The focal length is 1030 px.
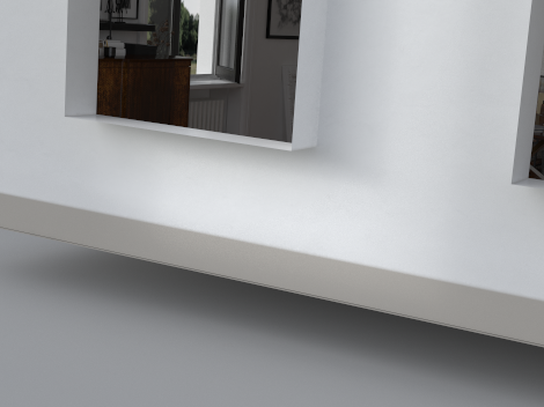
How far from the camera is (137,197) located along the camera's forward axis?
6706 millimetres

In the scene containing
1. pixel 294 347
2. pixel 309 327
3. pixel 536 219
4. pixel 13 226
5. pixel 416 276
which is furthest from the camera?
pixel 13 226

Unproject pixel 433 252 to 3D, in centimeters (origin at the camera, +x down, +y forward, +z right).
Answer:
(28, 569, 90)

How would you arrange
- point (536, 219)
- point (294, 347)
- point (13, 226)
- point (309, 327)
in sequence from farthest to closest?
point (13, 226) > point (309, 327) > point (294, 347) > point (536, 219)

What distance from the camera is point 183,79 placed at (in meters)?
8.19

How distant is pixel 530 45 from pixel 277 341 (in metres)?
2.52

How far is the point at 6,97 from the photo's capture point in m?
7.17

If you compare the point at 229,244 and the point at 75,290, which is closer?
the point at 229,244

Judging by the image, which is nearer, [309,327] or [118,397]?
[118,397]

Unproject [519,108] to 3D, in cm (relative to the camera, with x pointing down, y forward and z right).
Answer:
(-50, 534, 130)

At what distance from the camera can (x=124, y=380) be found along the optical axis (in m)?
5.66

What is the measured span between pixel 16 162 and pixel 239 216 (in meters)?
1.81

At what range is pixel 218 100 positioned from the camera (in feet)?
33.0

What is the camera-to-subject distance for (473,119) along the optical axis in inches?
215

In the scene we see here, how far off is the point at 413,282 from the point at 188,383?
1375 mm

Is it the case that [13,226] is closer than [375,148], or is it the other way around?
[375,148]

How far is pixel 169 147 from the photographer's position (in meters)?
6.53

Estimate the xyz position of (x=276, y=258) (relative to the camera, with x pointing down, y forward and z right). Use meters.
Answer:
(0.33, 6.23, 0.03)

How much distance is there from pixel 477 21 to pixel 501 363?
2.19 m

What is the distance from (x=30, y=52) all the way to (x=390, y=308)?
3017 mm

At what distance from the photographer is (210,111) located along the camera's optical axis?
9951 mm

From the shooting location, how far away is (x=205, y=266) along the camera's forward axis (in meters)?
6.50

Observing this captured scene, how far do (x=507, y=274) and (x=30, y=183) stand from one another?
340 centimetres
